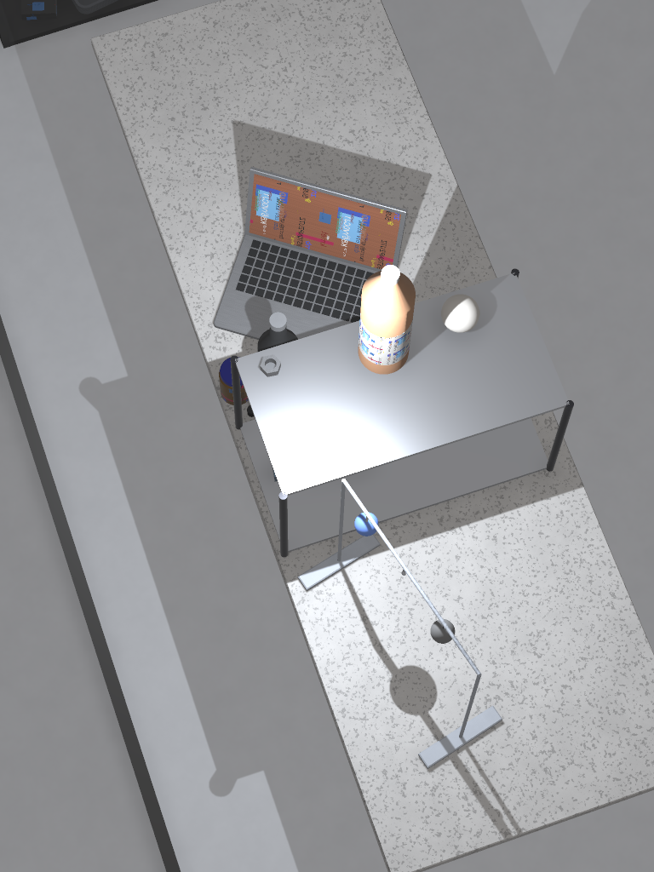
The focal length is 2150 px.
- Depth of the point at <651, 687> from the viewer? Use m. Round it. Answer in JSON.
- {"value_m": 3.8}
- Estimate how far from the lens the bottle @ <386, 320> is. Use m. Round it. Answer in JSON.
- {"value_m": 3.5}
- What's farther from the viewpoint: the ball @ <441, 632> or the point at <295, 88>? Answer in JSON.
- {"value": "point at <295, 88>"}
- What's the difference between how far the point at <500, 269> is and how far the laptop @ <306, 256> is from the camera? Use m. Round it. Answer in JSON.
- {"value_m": 0.9}
